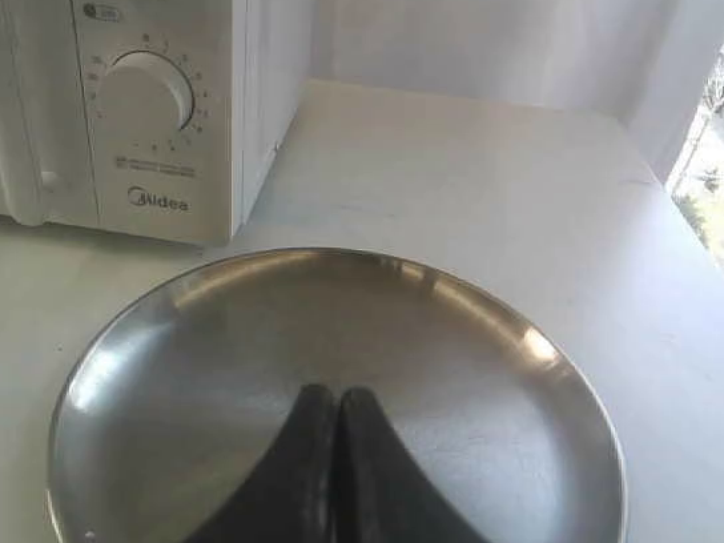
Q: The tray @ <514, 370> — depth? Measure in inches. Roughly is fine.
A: Depth: 14 in.
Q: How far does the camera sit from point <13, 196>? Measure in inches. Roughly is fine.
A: The camera is 15 in from point <13, 196>.
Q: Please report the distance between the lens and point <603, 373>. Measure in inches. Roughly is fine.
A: I'd say 15 in.
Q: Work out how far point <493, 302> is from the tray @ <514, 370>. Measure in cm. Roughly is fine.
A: That's roughly 5 cm.
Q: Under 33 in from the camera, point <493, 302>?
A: Yes
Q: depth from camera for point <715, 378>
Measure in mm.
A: I'd say 375 mm.
